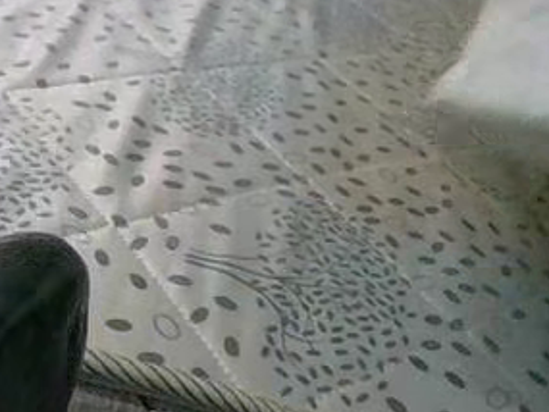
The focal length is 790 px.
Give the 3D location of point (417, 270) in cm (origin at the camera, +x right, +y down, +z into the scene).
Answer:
(6.2, 2.8, 33.8)

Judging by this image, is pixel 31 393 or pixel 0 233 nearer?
pixel 31 393

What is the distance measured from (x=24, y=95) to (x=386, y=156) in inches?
7.14

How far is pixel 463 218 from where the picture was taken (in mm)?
384

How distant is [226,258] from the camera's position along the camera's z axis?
1.018 feet

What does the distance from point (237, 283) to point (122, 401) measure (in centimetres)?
6.8

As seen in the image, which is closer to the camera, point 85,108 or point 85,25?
point 85,108

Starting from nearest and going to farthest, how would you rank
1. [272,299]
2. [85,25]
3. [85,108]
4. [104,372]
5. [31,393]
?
1. [31,393]
2. [104,372]
3. [272,299]
4. [85,108]
5. [85,25]

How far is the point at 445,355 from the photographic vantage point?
300 millimetres

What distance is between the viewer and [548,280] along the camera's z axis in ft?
1.20

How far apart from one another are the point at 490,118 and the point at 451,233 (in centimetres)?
12.5

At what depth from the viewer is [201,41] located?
460 mm

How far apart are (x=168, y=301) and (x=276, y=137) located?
0.14 metres

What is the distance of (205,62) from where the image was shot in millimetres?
439

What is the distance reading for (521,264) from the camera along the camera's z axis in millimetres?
369

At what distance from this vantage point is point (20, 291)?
0.08 m

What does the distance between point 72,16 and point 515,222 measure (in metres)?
0.27

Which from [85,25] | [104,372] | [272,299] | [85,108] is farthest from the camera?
[85,25]

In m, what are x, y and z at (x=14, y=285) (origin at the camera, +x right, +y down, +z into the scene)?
(-0.027, 0.008, 0.082)

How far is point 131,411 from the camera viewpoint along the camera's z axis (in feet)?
0.83

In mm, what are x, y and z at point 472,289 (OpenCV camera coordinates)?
(86, 36, 338)

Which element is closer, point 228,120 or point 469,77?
point 469,77

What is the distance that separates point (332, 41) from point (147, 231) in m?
0.25
